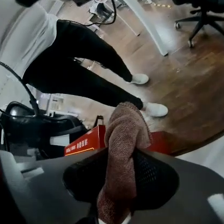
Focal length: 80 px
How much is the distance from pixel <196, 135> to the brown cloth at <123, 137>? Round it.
60cm
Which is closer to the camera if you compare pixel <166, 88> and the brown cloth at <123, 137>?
the brown cloth at <123, 137>
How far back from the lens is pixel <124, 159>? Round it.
8cm
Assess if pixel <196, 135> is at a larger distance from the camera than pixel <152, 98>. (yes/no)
no
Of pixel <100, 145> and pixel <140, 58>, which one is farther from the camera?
pixel <140, 58>
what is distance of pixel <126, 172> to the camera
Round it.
8cm
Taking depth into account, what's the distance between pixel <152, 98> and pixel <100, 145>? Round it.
62cm
